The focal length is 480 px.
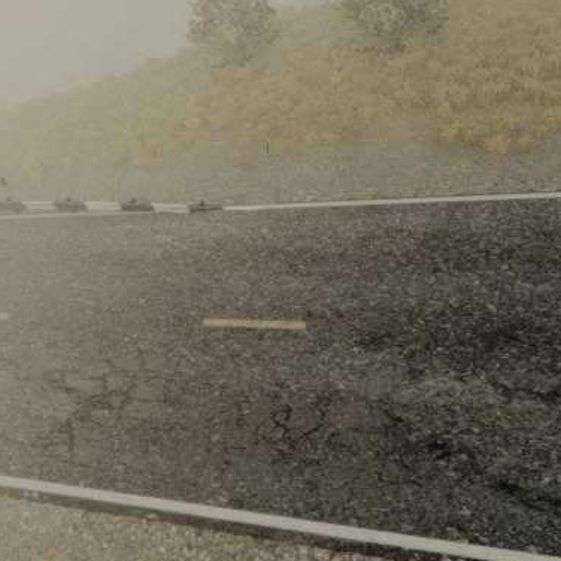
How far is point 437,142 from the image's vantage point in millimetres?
13090

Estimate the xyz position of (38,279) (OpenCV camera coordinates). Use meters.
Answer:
(-6.39, -0.03, 11.96)

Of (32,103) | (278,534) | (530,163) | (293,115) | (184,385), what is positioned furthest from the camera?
(32,103)

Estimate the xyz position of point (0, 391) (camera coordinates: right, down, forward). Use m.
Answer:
(-6.22, 2.45, 10.11)

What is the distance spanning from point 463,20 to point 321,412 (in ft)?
46.1

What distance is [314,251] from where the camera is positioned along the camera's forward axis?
11.2m

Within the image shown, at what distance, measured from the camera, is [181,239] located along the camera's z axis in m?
12.1

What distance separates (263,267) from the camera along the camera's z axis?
11.1 meters

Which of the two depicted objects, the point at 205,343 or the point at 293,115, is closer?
the point at 205,343

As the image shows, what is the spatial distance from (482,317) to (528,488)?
9.88ft

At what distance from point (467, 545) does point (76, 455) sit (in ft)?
22.6

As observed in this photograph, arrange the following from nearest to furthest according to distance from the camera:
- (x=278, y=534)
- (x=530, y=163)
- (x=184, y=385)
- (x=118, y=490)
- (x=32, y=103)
(x=278, y=534)
(x=118, y=490)
(x=184, y=385)
(x=530, y=163)
(x=32, y=103)

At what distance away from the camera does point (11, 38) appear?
2464 cm

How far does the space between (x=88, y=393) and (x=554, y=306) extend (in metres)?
9.27

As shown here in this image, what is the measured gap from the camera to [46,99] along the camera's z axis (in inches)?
710

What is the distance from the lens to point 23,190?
14.9 meters

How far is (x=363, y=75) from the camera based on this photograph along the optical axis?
50.2 feet

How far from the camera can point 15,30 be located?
2521 cm

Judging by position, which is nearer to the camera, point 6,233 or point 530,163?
point 530,163

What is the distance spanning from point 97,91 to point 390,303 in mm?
14516

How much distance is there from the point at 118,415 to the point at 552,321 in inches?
331
